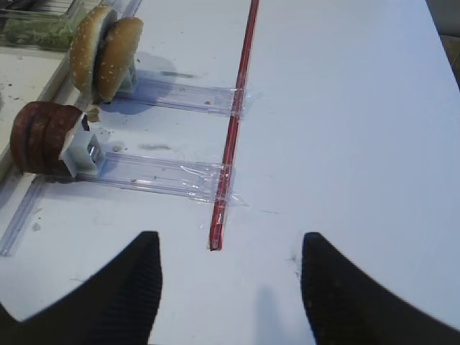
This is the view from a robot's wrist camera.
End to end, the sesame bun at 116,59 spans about 8.2 cm.
